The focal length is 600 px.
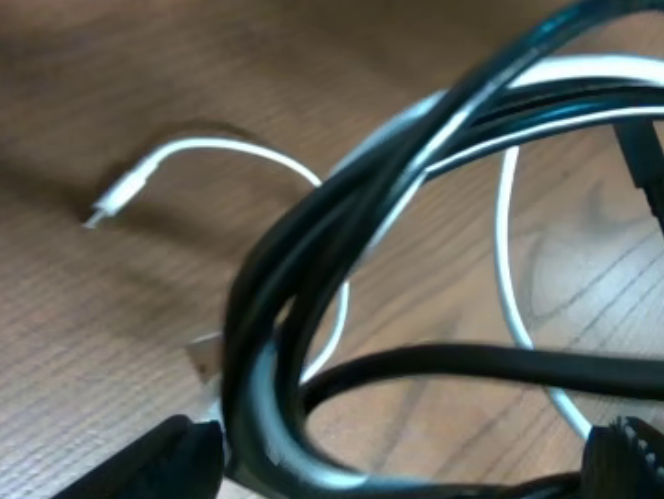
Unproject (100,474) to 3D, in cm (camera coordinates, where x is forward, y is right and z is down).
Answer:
(7.7, -2.8, 2.7)

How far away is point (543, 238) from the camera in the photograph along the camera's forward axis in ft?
1.141

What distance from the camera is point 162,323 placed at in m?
0.225

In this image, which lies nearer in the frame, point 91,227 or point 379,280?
point 91,227

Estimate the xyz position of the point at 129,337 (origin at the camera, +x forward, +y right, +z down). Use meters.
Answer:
(0.219, -0.069, 0.031)

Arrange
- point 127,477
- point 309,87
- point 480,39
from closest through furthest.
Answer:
point 127,477 → point 309,87 → point 480,39

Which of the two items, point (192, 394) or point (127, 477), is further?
point (192, 394)

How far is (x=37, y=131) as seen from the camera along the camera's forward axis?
8.23 inches

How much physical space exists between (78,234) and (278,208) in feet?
0.251

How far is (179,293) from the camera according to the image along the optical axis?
0.229m

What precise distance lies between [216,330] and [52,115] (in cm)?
9.4

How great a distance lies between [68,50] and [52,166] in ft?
0.136

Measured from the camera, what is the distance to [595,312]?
37.1 cm

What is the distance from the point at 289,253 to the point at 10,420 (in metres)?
0.151

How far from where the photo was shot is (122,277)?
0.219 m

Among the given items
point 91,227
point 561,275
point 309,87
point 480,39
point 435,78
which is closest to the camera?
point 91,227

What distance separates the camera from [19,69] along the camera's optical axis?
0.208 m

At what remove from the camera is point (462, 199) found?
0.313 meters

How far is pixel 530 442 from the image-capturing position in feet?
1.071

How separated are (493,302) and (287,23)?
0.579ft

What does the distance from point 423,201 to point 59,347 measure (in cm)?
17.2

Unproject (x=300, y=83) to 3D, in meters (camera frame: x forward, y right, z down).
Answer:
(0.266, -0.013, -0.073)

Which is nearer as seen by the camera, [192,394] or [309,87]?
[192,394]
